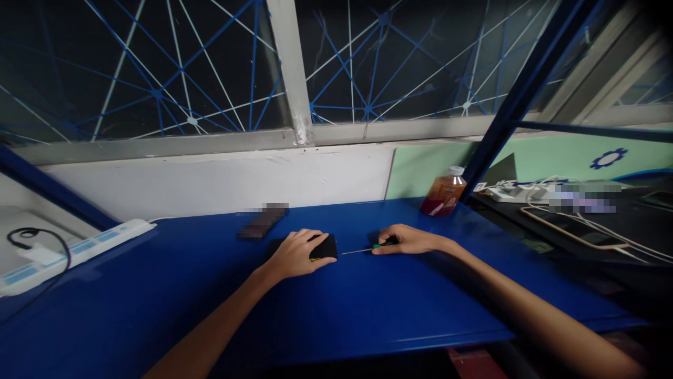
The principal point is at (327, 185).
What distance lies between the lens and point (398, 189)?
543 millimetres

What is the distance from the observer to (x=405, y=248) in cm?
29.2

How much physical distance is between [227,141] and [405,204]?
59.0cm

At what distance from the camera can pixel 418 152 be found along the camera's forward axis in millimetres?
448

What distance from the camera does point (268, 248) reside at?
0.375 m

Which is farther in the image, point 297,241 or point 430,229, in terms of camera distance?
point 430,229

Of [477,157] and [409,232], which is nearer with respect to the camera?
[409,232]

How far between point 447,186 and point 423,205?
106 mm

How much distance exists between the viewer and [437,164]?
19.10 inches

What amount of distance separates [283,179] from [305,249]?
25.2 cm

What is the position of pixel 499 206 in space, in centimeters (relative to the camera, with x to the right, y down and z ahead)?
(53.2, 8.5, 50.0)

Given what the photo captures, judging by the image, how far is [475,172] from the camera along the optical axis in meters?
0.475

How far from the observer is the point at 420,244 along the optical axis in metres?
0.288

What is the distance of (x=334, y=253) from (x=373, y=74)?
58.7cm

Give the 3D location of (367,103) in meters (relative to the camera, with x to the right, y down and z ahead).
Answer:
(0.113, -0.311, 0.462)

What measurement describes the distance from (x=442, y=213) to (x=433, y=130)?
339 millimetres

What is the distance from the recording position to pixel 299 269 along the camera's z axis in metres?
0.289

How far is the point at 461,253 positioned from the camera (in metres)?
0.264

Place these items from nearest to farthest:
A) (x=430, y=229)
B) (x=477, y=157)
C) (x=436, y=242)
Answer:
(x=436, y=242) → (x=477, y=157) → (x=430, y=229)

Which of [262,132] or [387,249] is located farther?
[262,132]

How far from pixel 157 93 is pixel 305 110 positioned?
34.4cm

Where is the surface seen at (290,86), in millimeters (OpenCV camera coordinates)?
(-87, -307, 380)

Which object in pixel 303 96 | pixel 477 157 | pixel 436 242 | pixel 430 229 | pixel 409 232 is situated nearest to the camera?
pixel 436 242
